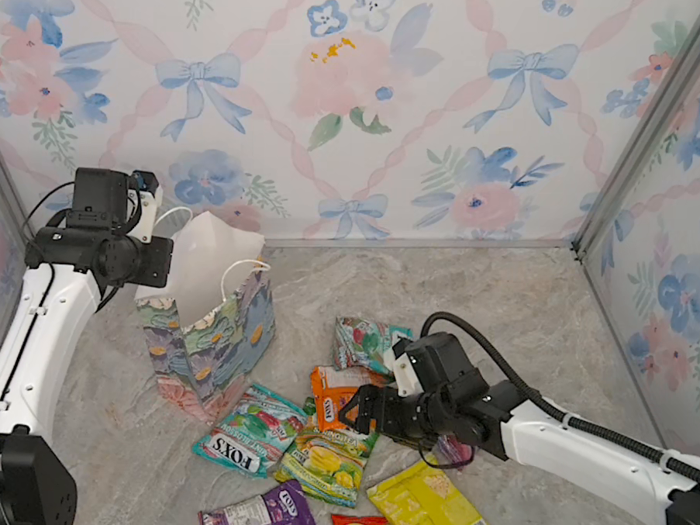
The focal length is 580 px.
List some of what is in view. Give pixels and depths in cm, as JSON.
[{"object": "green Fox's candy packet", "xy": [256, 437], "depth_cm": 91.4}, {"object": "yellow-green Fox's candy packet", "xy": [327, 466], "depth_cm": 88.8}, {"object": "yellow snack packet", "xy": [441, 523], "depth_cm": 83.9}]
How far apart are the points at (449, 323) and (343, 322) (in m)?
0.371
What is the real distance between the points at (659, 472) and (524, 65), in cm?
73.3
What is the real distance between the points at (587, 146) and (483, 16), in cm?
35.2
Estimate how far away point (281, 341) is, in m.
1.075
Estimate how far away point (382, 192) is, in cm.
117.7
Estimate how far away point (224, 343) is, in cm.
84.6
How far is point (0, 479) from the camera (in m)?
0.493
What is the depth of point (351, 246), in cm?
124.4
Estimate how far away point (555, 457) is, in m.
0.571
